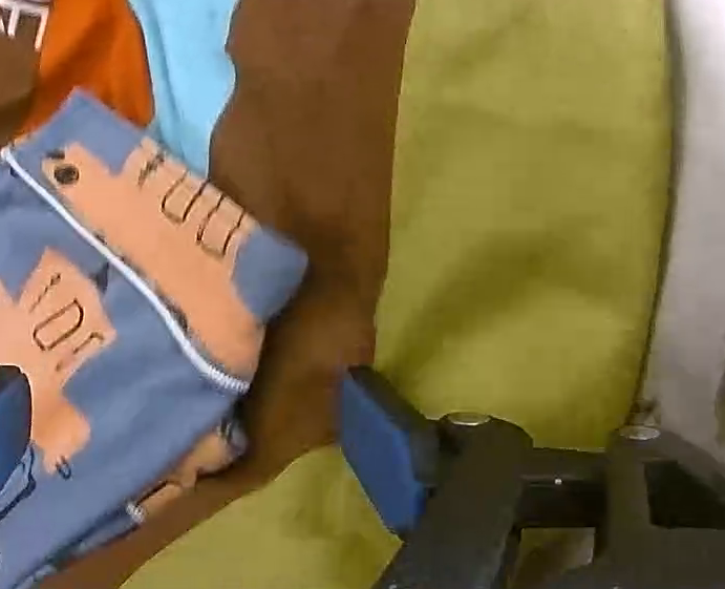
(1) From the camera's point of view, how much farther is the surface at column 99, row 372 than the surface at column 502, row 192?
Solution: 6.7 centimetres
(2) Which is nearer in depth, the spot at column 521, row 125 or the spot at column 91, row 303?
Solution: the spot at column 521, row 125
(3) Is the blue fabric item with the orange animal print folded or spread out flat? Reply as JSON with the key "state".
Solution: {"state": "folded"}
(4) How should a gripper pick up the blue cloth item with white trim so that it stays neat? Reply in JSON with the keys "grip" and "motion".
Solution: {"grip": "pinch all the layers together, gently but firmly", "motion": "lift slowly and keep it level so it doesn't come undone"}
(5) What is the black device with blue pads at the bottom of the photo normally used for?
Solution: It is a gripper, used for grasping and moving objects.
